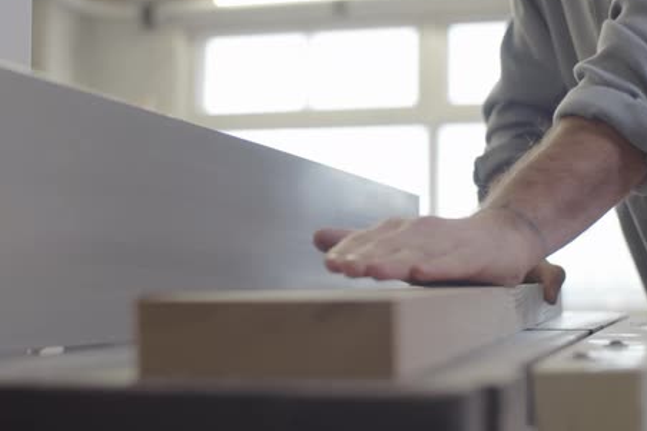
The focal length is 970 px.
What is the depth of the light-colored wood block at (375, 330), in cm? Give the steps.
Endpoints: (136, 320), (561, 312)
Real span ~ 17.4 cm
Span in the image = sqrt((561 - 136)**2 + (320 - 312)**2) = 425 px
Distance = focal length * real span / span in the image = 970 * 17.4 / 425 = 39.7 cm
